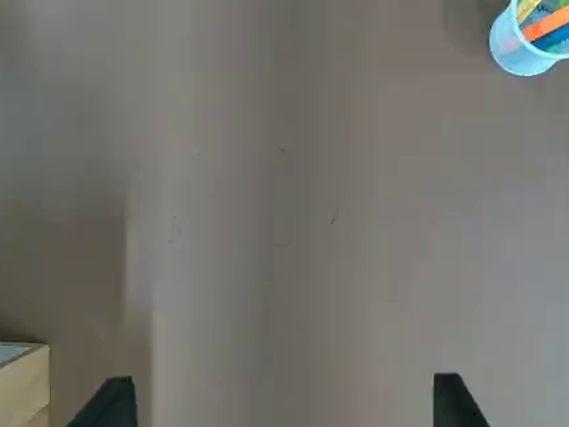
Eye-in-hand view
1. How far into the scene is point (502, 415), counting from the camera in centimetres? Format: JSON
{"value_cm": 57.3}
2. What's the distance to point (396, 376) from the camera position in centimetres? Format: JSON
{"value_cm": 59.0}
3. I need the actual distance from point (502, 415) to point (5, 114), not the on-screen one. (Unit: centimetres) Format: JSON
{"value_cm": 70.3}
